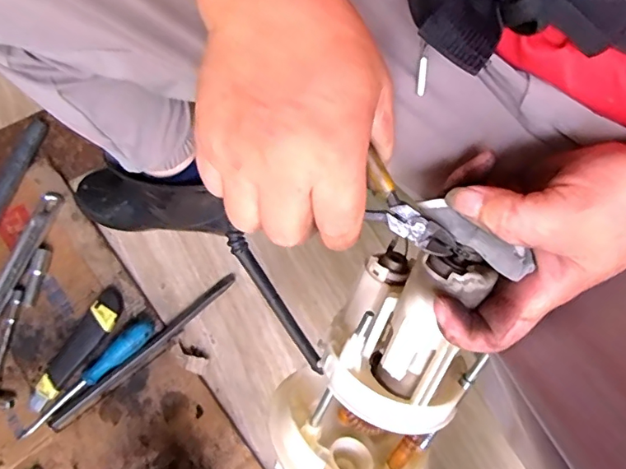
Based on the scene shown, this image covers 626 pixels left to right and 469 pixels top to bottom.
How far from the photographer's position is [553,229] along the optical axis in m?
0.227

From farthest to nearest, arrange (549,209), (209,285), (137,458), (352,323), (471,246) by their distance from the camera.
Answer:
(209,285), (137,458), (352,323), (471,246), (549,209)

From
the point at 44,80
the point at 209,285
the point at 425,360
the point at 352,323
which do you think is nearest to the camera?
the point at 425,360

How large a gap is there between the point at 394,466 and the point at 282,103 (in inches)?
10.16

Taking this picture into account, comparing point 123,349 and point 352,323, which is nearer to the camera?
point 352,323

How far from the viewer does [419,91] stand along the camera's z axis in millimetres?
293

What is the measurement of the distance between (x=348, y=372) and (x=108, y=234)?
516 mm

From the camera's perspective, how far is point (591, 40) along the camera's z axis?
0.239 meters

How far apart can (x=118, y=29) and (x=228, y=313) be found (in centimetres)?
40.8

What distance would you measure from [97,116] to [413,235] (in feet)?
0.991

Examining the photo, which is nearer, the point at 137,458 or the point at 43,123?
the point at 137,458

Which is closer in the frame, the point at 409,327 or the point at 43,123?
the point at 409,327

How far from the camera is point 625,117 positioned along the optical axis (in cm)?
25.6

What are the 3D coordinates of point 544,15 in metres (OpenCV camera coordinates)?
(0.106, -0.101, 0.231)

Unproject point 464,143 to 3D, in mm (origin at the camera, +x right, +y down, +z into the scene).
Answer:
(91, -55, 304)

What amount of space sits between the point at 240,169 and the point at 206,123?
2.7 centimetres

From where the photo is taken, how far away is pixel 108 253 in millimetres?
692

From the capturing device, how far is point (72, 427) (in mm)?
607

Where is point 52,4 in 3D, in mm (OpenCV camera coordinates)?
(-155, -137, 300)

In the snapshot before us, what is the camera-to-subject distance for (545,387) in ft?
0.771

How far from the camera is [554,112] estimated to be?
0.886 ft

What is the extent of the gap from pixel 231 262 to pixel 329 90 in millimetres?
496

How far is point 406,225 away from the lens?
0.258m
